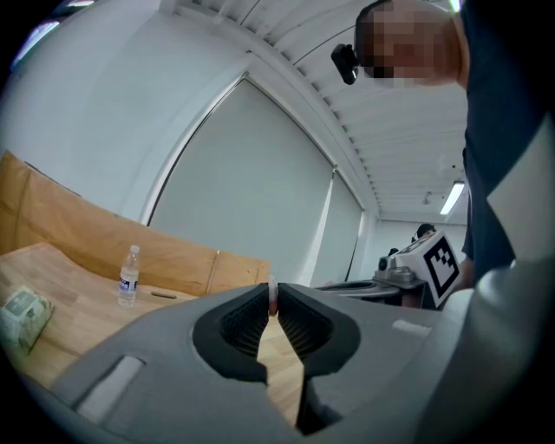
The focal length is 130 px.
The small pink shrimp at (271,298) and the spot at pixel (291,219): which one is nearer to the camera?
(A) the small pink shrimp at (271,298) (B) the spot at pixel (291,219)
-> A
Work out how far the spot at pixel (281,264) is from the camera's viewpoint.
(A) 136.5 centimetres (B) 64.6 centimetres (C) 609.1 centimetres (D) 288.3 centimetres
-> A
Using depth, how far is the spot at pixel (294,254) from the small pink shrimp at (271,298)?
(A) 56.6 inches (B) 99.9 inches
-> A
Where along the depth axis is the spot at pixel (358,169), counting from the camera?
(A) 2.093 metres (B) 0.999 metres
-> A
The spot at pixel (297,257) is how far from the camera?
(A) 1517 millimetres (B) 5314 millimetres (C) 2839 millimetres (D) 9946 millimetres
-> A
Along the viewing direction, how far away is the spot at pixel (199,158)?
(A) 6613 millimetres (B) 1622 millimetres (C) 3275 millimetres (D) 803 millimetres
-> D
